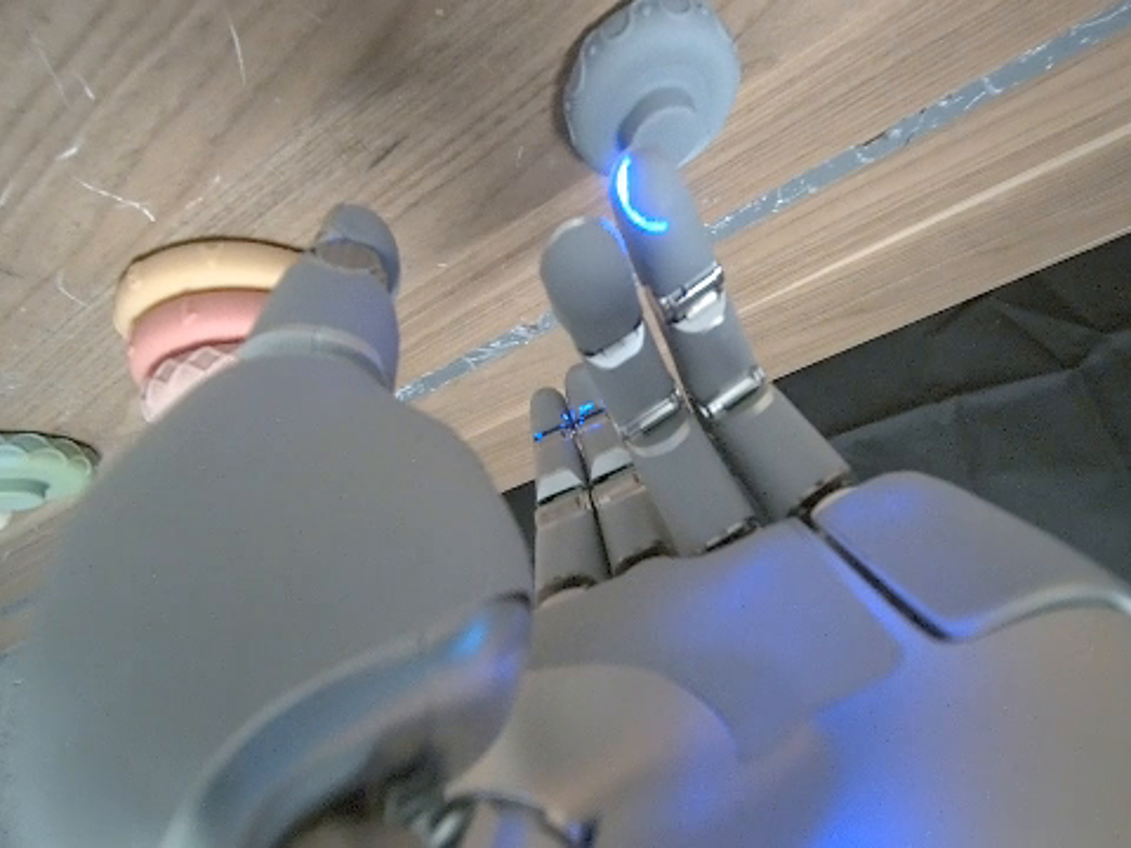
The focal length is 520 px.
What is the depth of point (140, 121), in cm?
15.3
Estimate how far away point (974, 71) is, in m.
0.217
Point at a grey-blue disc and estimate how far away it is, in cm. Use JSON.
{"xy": [646, 74], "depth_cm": 16.2}
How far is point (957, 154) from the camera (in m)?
0.265
